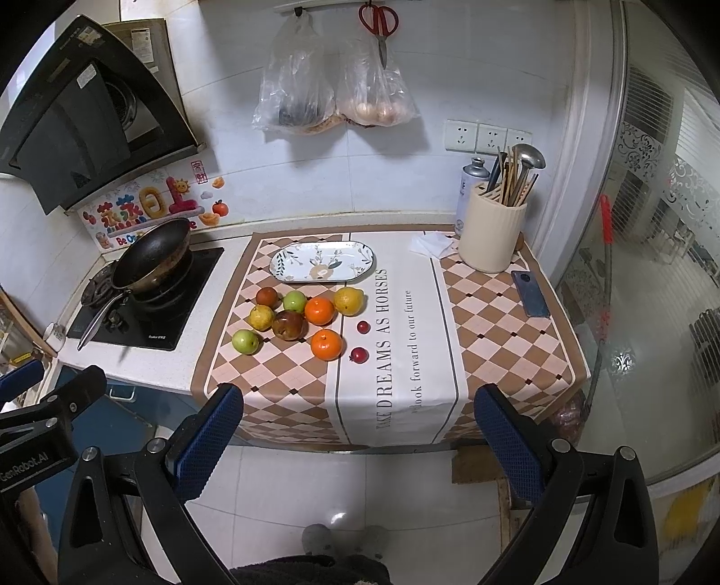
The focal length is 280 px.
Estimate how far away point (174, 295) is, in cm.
69.6
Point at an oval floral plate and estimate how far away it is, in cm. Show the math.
Location: (311, 261)
Opposite edges: (270, 261), (372, 261)
Apparent size = 372 - 270 = 102 px
True size ≈ 28.3 cm
Depth = focal length · true size / apparent size = 280 · 28.3 / 102 = 77.7 cm
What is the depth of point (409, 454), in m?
1.106
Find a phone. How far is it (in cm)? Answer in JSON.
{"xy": [528, 289], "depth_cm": 63.3}
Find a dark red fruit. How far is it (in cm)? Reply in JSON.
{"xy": [358, 354], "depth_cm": 54.0}
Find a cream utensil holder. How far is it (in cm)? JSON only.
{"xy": [491, 230], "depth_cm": 60.1}
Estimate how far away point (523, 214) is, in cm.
56.1
